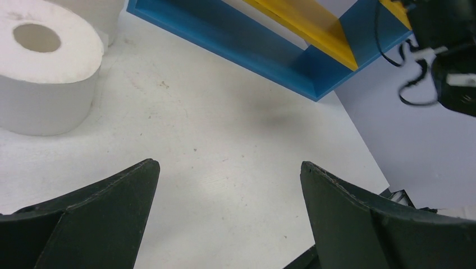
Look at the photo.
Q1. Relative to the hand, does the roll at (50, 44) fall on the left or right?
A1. left

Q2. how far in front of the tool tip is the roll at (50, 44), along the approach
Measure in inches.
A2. 5.7

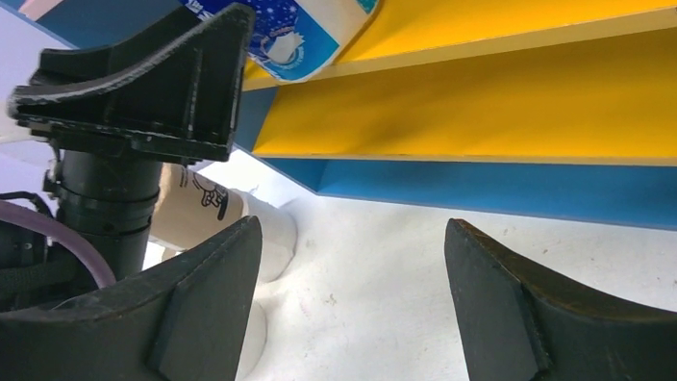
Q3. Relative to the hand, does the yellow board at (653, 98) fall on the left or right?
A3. right

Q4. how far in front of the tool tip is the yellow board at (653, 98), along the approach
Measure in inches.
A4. 5.3

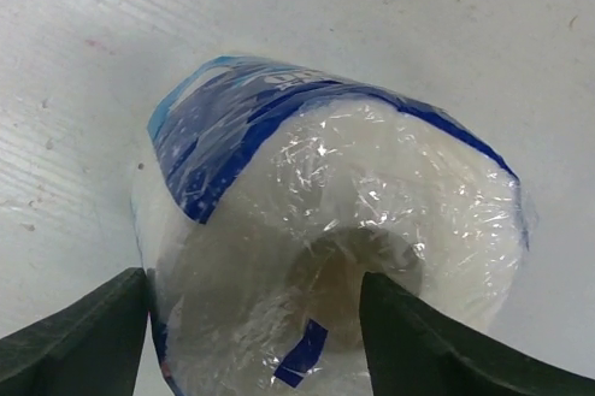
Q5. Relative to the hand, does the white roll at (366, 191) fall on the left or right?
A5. right

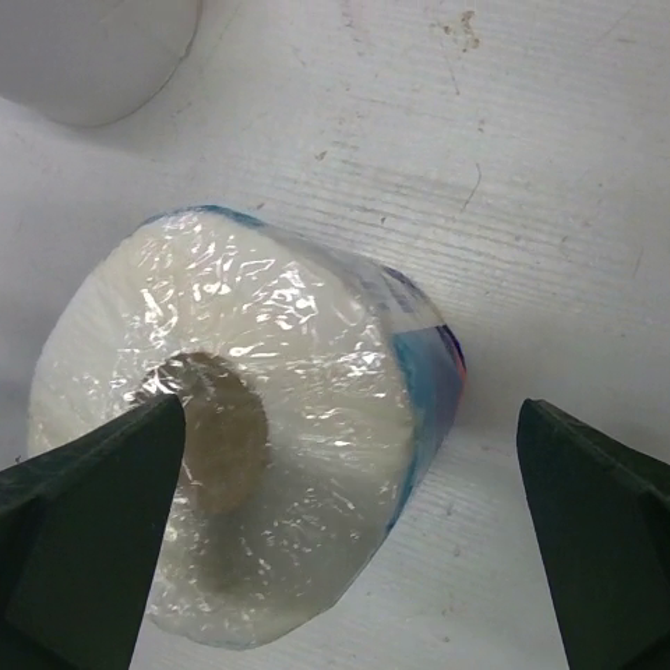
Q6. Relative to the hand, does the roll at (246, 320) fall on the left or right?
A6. left

